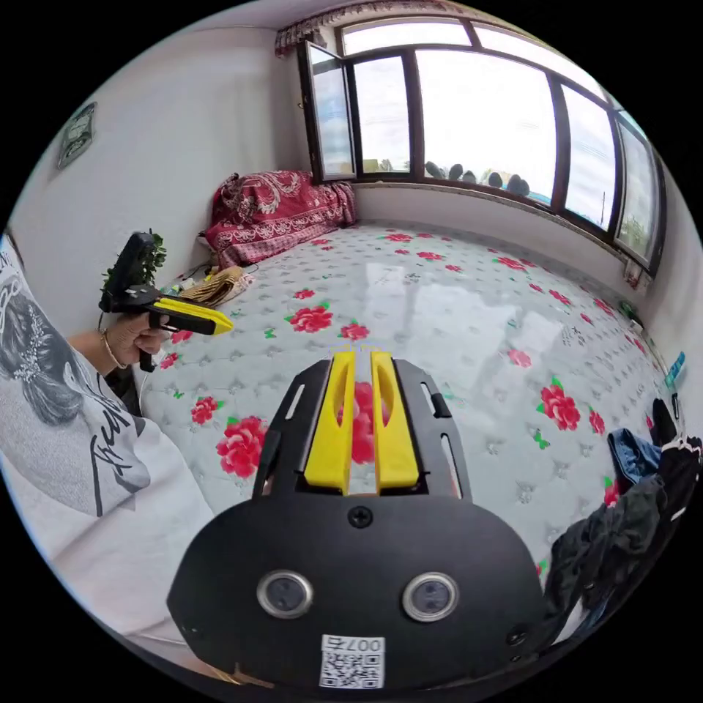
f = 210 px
Would you say point (444, 363) or point (279, 504) is farther from the camera?
It would be point (444, 363).

By what amount is point (318, 204) deeper than point (240, 351)? I need it in m. No need to be exact.
Estimated 0.65 meters.

depth of point (198, 264)
I need it in m. No need to be exact.
Approximately 1.08 meters.

does point (474, 448) exceed 0.1 meters in distance from the camera
(Y/N)
Y.

Report the depth value at point (403, 458). I need it in m. No need to be exact.
Around 0.06 meters.

